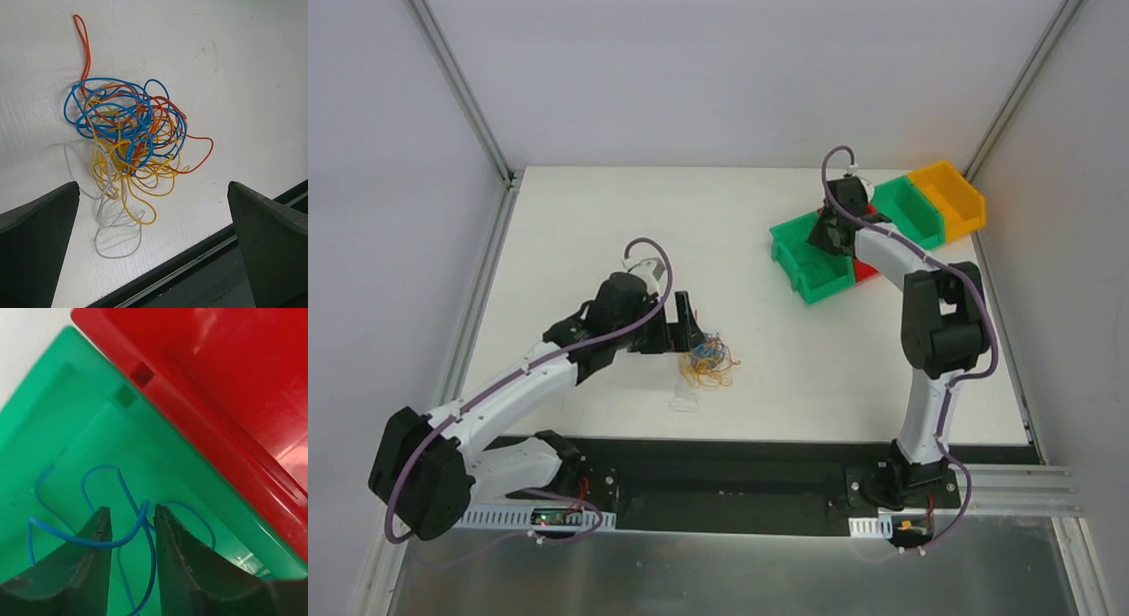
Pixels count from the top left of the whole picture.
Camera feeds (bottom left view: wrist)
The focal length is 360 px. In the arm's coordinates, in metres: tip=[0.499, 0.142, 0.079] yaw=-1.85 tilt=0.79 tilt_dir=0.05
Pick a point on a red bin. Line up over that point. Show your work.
Red bin: pixel (280, 384)
Spot straight below the gripper: (164, 488)
Offset right in the picture: about 0.059 m
Offset up in the picture: about 0.056 m
Picture right, in the arm's axes = (cos(yaw), sin(yaw)) = (cos(-1.85), sin(-1.85)) = (-0.276, -0.961)
Picture up, in the arm's axes = (-sin(yaw), cos(yaw)) = (0.961, -0.276)
Move = offset right * picture right + offset up * picture up = 0.059 * (-0.276, -0.961) + 0.056 * (0.961, -0.276) = (0.038, -0.072) m
Target = tip + move = (0.499, 0.142) + (0.038, -0.072) = (0.537, 0.070) m
Length of the move = sqrt(0.038^2 + (-0.072)^2) = 0.081 m
Lined up before moving (within 0.02 m)? 0.081 >= 0.02, so no
